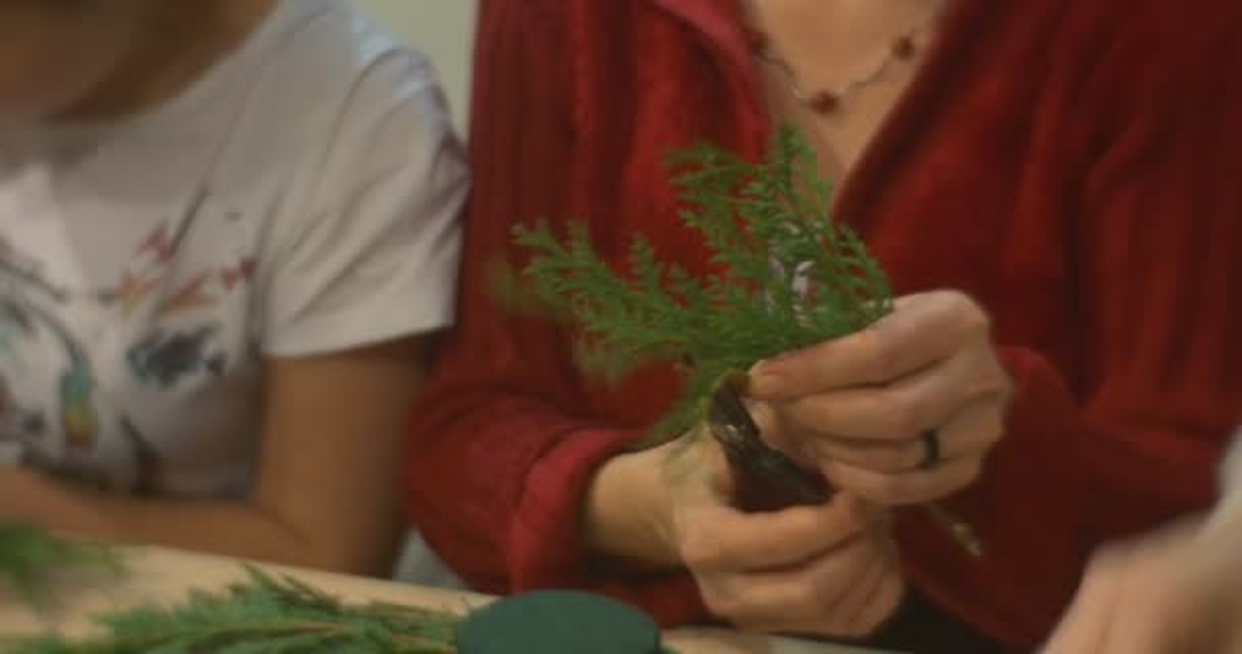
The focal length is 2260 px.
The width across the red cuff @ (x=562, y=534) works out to 3.6 inches.
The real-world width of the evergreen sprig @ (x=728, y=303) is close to 4.5 inches.
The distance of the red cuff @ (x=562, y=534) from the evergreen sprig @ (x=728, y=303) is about 8.9 inches.
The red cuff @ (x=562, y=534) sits 40.2 inches from the camera.
